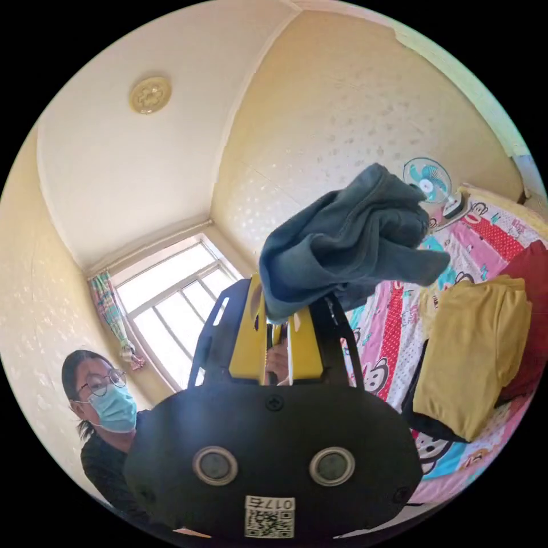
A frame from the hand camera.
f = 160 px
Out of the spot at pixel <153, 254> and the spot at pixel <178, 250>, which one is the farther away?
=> The spot at pixel <178, 250>
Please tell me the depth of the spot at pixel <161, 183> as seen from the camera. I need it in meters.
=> 1.69 metres
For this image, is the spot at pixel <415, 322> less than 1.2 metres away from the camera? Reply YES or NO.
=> YES
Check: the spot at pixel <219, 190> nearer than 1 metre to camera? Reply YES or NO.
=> NO
